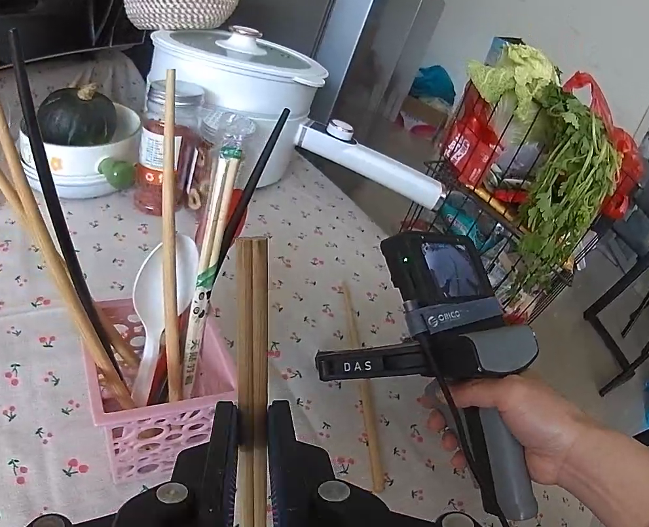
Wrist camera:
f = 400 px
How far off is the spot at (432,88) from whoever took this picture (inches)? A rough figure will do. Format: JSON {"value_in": 103}
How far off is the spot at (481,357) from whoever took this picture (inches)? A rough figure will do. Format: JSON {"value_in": 8}
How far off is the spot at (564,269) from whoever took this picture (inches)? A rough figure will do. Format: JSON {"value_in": 22}
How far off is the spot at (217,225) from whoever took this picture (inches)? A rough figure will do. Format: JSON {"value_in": 8}
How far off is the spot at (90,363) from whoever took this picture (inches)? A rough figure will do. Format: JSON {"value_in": 7}
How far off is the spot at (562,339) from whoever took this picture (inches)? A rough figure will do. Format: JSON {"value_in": 53}
